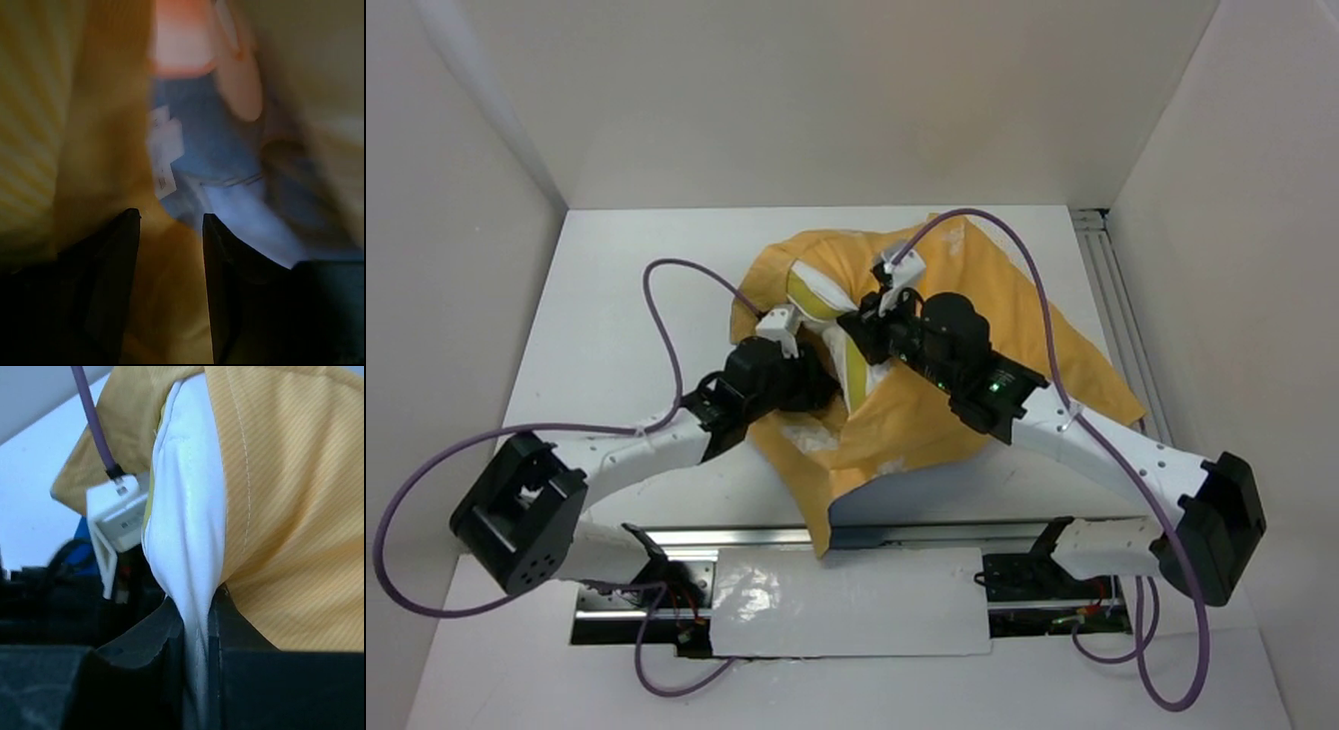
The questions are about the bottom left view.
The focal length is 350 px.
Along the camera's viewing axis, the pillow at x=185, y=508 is one hundred twenty-one millimetres out.
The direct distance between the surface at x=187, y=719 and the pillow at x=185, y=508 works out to sixty-five millimetres.
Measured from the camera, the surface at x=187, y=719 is ninety-three millimetres away.
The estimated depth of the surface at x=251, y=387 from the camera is one hundred fifty-four millimetres.
